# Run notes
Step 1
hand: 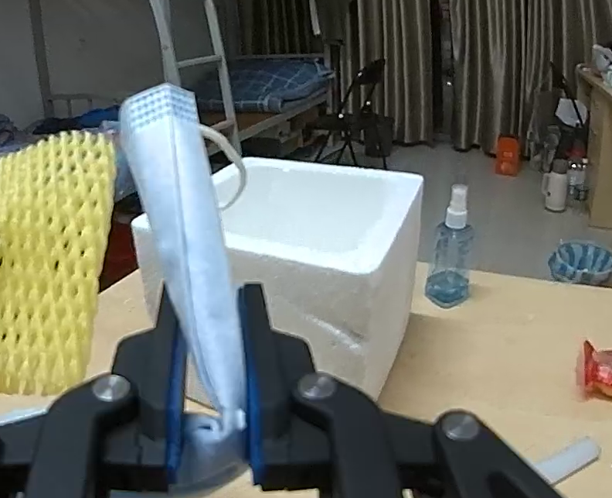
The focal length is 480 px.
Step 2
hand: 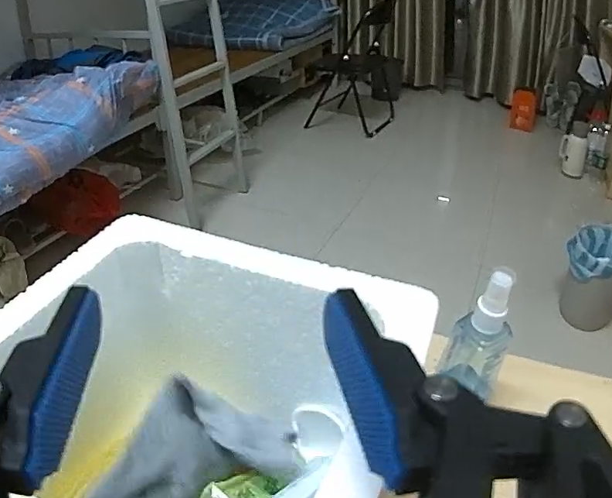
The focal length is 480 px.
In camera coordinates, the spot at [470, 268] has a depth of 5 feet.
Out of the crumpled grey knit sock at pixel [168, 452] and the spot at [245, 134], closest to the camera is the crumpled grey knit sock at pixel [168, 452].
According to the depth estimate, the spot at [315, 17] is 9 feet from the camera.
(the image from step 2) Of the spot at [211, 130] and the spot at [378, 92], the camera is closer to the spot at [211, 130].
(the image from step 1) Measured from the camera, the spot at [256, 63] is 11 feet away.
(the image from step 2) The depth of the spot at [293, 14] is 9 feet.
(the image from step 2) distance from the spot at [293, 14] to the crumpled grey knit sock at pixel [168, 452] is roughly 10 feet
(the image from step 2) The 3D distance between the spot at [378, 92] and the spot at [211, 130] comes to 5 feet.
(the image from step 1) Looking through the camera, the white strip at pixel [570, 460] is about 1 foot away.
